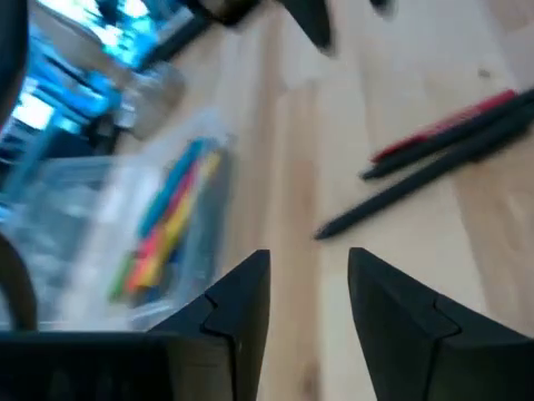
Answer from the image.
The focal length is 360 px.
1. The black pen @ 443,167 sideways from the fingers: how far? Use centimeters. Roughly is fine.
Around 8 cm right.
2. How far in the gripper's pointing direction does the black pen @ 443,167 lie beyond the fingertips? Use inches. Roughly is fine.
Looks like 4 in.
